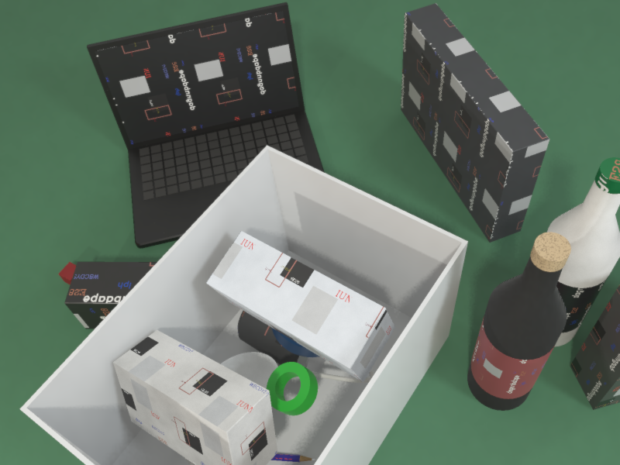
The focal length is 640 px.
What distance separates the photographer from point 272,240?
86.7 centimetres

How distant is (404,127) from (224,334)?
452mm

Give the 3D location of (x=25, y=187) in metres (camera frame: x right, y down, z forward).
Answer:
(-0.465, -0.073, 1.046)

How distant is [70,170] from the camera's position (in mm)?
1059

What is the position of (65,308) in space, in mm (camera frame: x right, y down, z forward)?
(-347, 108, 907)

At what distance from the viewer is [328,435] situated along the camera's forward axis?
2.520 feet

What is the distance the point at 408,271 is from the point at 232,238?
8.47 inches

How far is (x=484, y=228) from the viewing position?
0.91 metres

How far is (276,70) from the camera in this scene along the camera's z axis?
3.340ft

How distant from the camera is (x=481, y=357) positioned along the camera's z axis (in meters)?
0.70

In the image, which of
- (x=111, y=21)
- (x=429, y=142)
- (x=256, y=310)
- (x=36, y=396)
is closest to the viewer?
(x=36, y=396)

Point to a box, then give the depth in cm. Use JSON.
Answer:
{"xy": [304, 304], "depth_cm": 67.0}

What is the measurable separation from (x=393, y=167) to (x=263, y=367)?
398 mm

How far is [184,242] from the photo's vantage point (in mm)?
688

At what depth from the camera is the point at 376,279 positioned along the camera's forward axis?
2.714ft

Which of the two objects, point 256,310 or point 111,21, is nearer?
point 256,310

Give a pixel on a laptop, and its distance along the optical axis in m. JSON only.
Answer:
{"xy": [202, 111], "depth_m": 1.039}

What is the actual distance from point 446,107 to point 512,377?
0.39 meters

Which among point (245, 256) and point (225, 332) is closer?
point (245, 256)
